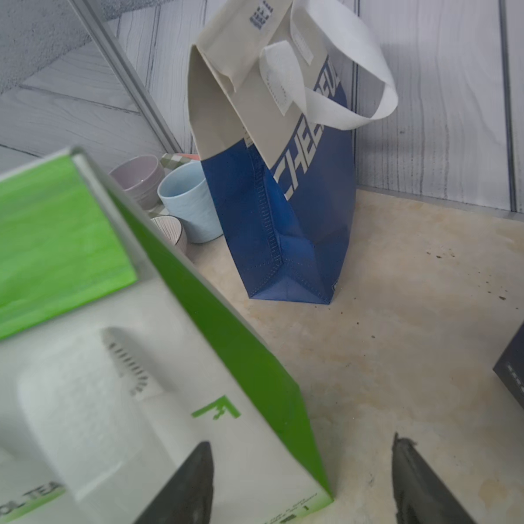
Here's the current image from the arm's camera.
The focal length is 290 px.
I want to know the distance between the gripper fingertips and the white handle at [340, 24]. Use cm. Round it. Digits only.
28
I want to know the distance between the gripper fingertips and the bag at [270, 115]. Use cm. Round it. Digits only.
21
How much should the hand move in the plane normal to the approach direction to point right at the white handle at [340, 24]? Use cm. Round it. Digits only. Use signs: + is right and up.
(3, 15)
